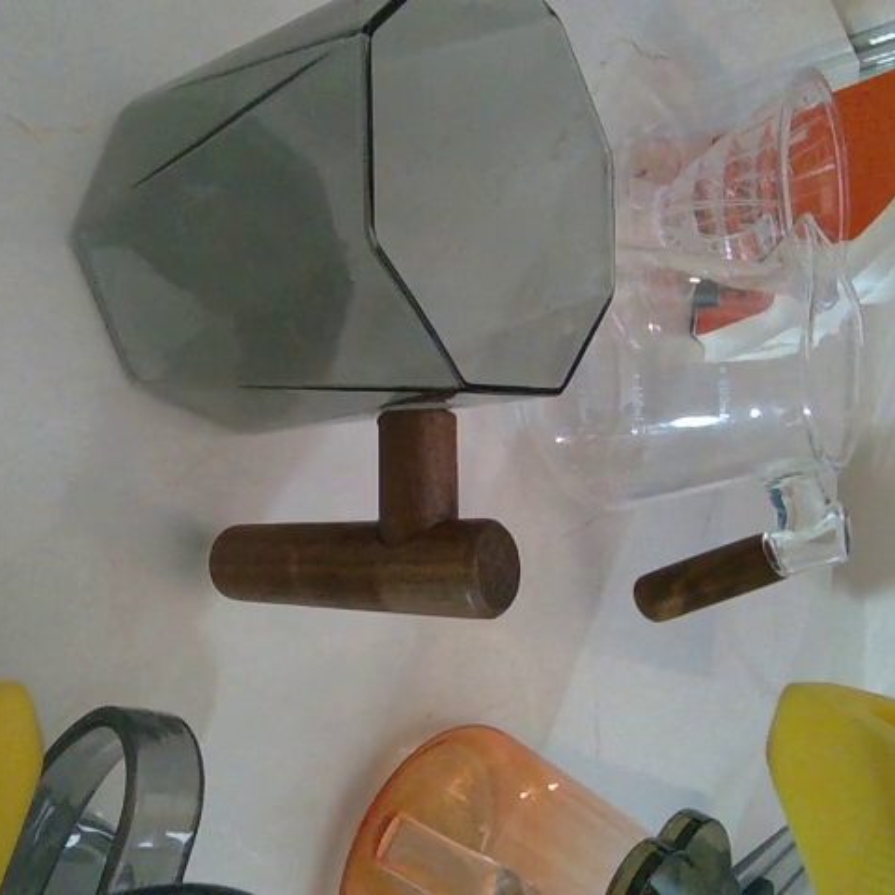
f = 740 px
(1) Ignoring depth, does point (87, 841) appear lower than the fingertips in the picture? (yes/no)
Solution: Yes.
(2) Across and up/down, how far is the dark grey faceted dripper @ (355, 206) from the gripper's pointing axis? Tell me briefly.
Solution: Shift 0.8cm to the left and 5.6cm up.
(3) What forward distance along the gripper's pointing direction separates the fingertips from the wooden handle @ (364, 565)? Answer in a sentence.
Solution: The forward distance from the fingertips along the approach axis to the wooden handle @ (364, 565) is 5.6cm.
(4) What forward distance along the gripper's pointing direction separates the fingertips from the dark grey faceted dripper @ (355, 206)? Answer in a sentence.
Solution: The forward distance from the fingertips along the approach axis to the dark grey faceted dripper @ (355, 206) is 5.1cm.
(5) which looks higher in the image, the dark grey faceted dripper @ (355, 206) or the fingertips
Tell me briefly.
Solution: The dark grey faceted dripper @ (355, 206) is higher in the image.
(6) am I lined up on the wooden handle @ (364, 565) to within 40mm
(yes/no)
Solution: yes
